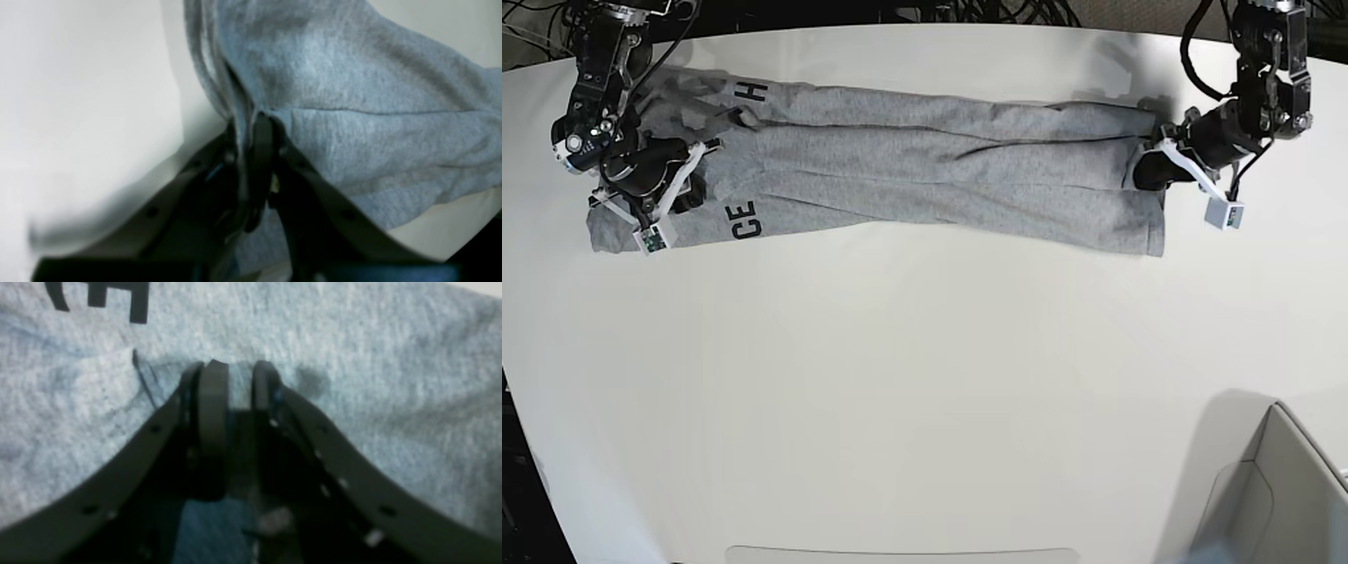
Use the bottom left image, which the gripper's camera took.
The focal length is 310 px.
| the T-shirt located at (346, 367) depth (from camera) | 4.5in |
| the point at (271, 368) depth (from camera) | 4.3in |
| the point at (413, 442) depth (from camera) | 4.8in |
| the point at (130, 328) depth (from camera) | 4.5in |
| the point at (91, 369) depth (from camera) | 4.5in |
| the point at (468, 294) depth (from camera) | 4.5in |
